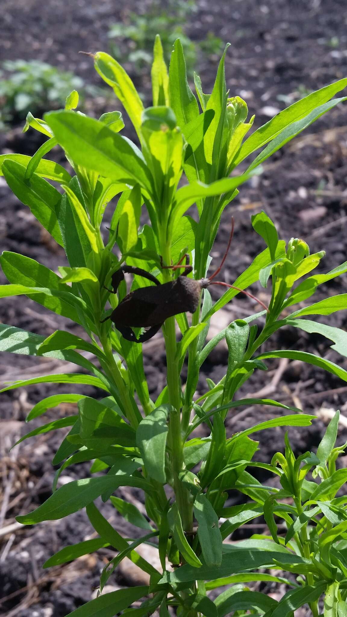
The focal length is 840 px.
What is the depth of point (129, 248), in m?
0.186
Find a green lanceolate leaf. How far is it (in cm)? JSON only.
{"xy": [228, 566], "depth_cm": 21.2}
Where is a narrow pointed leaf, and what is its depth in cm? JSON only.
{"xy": [78, 497], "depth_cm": 20.4}
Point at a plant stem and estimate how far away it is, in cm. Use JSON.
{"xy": [176, 411], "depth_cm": 20.9}
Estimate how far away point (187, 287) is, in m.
0.181
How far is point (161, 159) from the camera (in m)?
0.175
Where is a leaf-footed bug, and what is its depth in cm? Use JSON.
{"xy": [160, 297], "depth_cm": 18.1}
